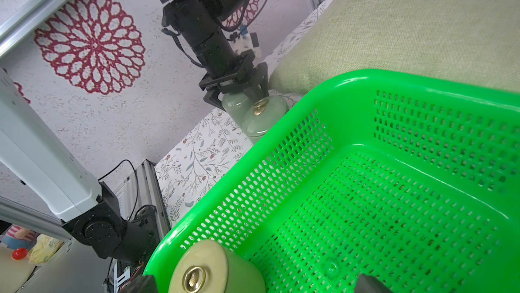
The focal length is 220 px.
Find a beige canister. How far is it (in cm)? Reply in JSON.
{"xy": [216, 291], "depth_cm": 20.4}
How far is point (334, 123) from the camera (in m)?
0.30
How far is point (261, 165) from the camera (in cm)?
28.1
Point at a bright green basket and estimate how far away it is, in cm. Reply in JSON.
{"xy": [404, 181], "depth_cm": 26.4}
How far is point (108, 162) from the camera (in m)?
0.64
